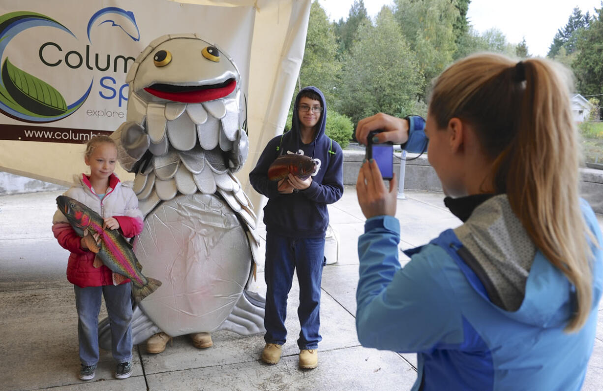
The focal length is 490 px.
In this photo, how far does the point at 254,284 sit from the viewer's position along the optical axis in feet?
11.1

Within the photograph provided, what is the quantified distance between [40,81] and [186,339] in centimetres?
231

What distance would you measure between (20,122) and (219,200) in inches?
81.5

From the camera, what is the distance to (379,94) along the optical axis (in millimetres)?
21453

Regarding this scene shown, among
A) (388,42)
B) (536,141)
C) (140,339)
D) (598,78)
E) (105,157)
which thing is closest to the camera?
(536,141)

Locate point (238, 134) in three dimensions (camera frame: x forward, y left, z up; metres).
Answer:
(2.73, 0.35, 0.34)

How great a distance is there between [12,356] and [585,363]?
9.48 ft

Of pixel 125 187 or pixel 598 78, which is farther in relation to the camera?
pixel 598 78

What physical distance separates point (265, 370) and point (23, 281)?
7.82 ft

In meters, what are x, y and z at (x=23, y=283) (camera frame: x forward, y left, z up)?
(3.89, 2.21, -0.70)

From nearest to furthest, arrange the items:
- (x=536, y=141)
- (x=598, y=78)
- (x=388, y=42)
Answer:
1. (x=536, y=141)
2. (x=598, y=78)
3. (x=388, y=42)

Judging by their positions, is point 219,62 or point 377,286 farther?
point 219,62

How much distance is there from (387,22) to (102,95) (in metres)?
21.5

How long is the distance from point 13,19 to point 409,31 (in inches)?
1025

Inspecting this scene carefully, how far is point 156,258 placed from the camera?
2.64 meters

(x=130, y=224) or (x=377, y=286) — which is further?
(x=130, y=224)

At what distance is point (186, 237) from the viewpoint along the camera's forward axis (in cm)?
265

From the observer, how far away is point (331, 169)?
275cm

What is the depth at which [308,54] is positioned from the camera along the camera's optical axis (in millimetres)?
22438

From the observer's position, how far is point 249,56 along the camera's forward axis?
3.99 meters

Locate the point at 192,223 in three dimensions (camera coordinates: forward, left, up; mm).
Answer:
(2664, 593, -151)

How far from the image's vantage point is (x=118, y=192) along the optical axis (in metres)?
2.42

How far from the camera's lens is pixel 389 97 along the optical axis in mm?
21375
